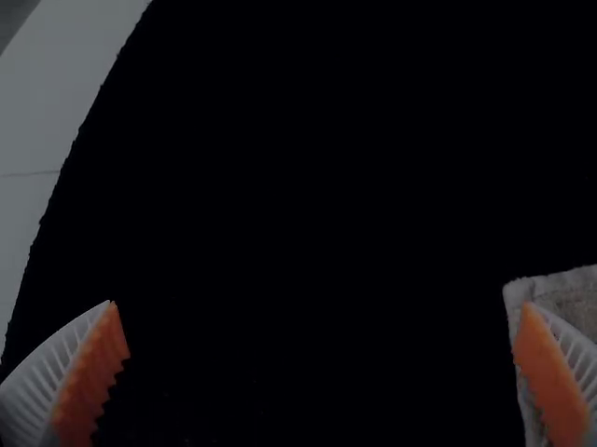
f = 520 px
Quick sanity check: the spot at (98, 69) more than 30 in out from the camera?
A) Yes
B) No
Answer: B
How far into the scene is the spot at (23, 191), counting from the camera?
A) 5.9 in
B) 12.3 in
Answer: B
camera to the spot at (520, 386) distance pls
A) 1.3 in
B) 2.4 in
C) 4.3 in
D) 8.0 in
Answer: D
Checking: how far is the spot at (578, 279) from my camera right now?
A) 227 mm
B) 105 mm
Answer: A
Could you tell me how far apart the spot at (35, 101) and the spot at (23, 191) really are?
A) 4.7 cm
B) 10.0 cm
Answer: B
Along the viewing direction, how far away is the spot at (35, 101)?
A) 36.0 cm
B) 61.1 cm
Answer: A
